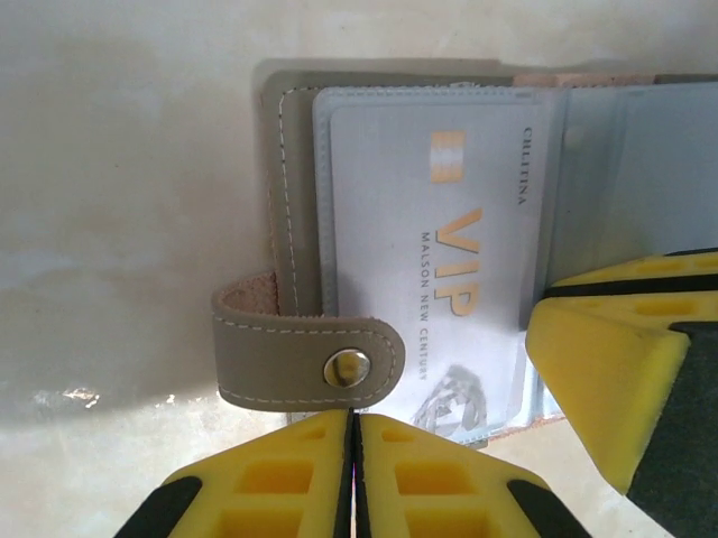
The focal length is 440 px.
Based on the photo, which is farther from the gripper's fingertips: the strap at (303,361) or the VIP card at (438,269)? -> VIP card
To line up sideways with the open holder at (294,191), should the gripper move to the left or to the right? -> left
Hey, if I nudge the gripper 0.046 m forward, are the fingertips going to end up short of the open holder at (294,191)? -> No
To place the strap at (303,361) at the open holder at (294,191), would a person move it down or up in the picture? -> up
